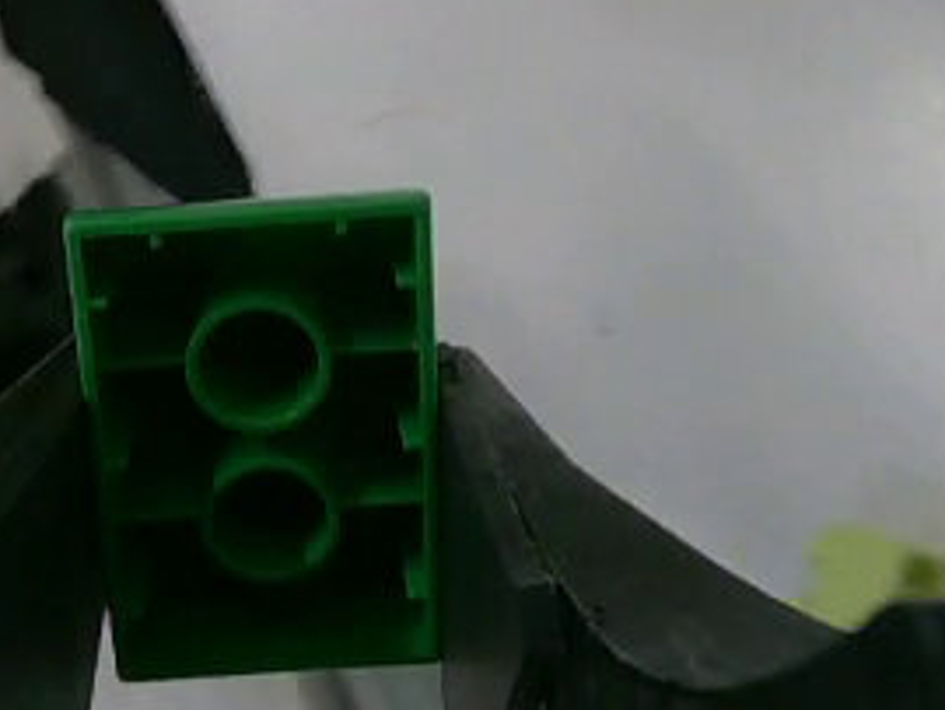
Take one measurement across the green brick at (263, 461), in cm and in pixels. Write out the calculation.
Physical size ≈ 4.4 cm
Opposite edges: (246, 200), (277, 668)
Apparent size = √((277 - 246)² + (668 - 200)²) = 469 px
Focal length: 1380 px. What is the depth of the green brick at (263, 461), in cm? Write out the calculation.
Depth = focal length · physical size / apparent size = 1380 · 4.4 / 469 = 12.9 cm
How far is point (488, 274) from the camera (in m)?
0.452
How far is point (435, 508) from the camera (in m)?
0.122
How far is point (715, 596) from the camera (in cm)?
8.0
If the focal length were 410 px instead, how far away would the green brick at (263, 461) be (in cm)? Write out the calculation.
Depth = focal length · physical size / apparent size = 410 · 4.4 / 469 = 3.8 cm
